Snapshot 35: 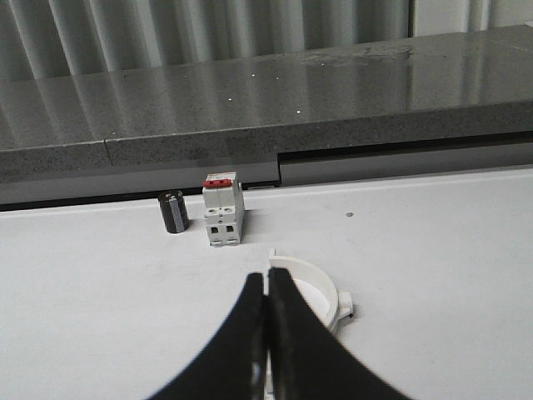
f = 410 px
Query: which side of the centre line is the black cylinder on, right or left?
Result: left
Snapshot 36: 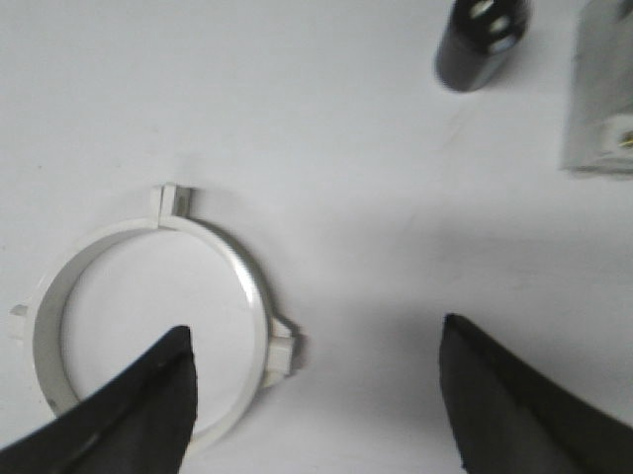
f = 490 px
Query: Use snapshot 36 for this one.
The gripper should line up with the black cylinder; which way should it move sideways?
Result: right
